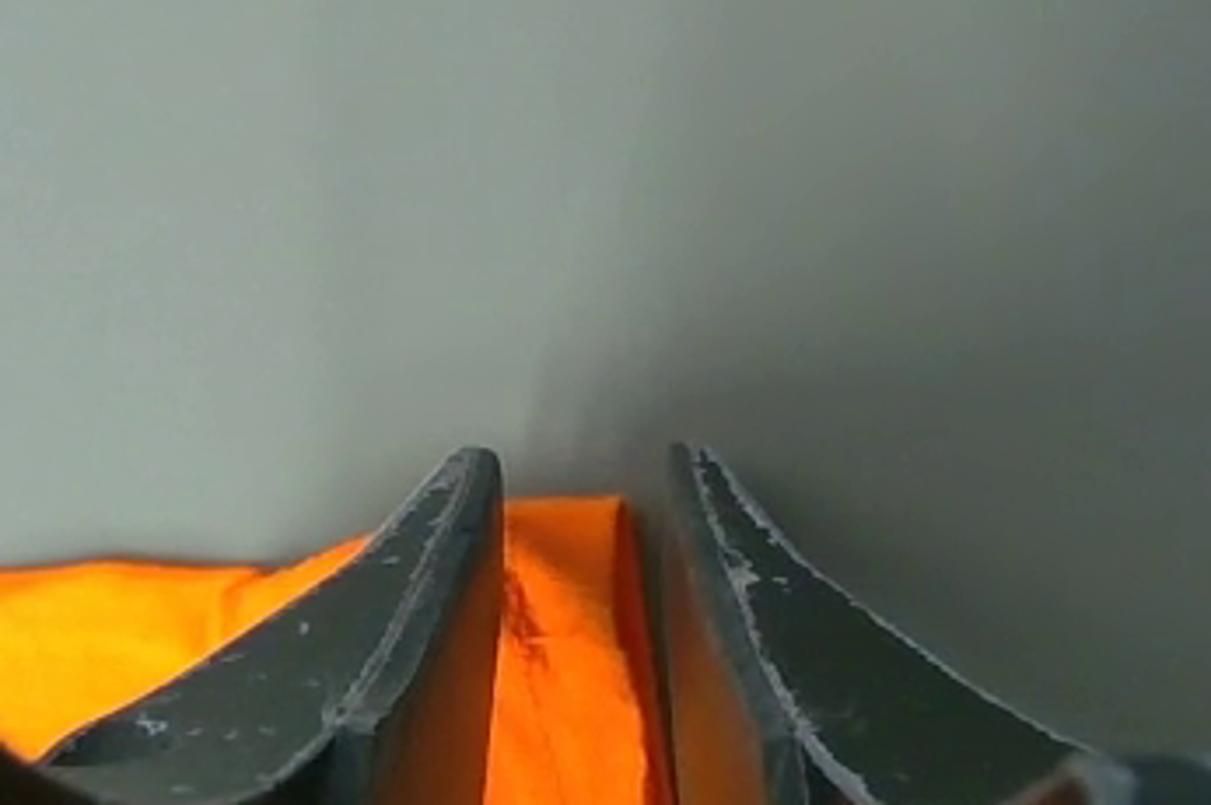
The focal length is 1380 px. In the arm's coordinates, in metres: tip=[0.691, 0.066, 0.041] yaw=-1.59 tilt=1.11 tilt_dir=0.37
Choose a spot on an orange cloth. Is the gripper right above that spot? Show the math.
Orange cloth: pixel (12, 656)
Spot straight below the gripper: (635, 468)
Offset right in the image ≈ -0.123 m
Offset up in the image ≈ -0.034 m
Image right, in the arm's axes = (cos(yaw), sin(yaw)) = (cos(-1.59), sin(-1.59)) = (-0.019, -1.000)
Image up, in the arm's axes = (-sin(yaw), cos(yaw)) = (1.000, -0.019)
Move = offset right · image right + offset up · image up = -0.123 · (-0.019, -1.000) + (-0.034) · (1.000, -0.019) = (-0.032, 0.124) m
Goal = tip + move = (0.691, 0.066) + (-0.032, 0.124) = (0.659, 0.190) m
Length of the move = √((-0.032)² + 0.124²) = 0.128 m
Lined up (within 0.02 m)? 0.128 ≥ 0.02, so no
